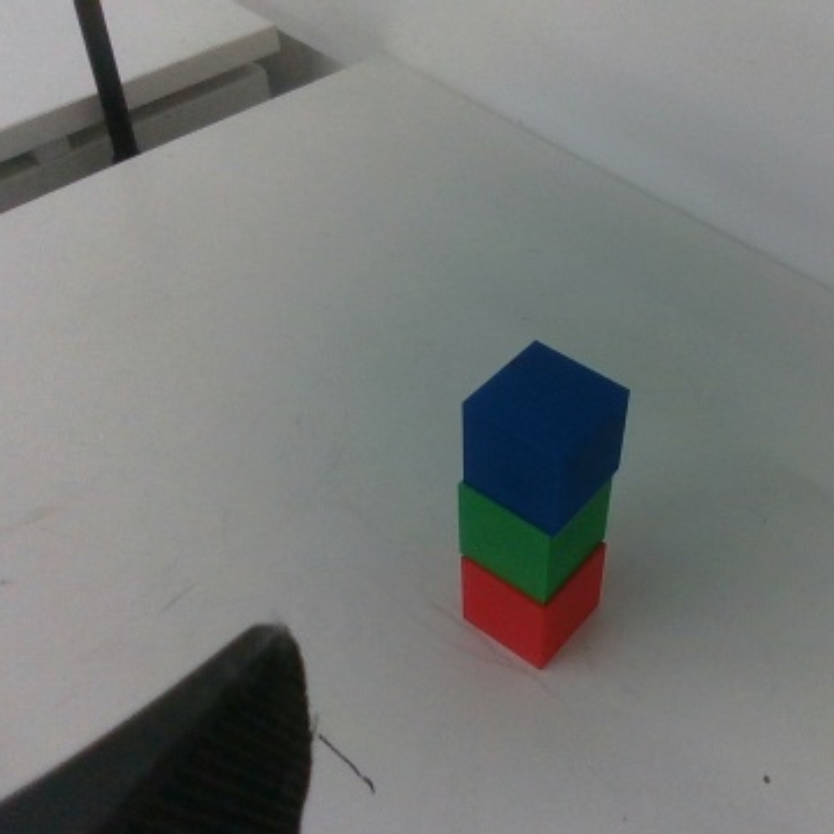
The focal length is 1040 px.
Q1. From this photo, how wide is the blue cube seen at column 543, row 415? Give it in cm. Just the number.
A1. 6.9

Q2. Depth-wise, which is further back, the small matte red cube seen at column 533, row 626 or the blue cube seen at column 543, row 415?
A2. small matte red cube

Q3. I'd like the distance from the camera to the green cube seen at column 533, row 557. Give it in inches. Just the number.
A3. 18.1

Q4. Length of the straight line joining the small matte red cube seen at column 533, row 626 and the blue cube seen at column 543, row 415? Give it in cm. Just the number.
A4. 11.8

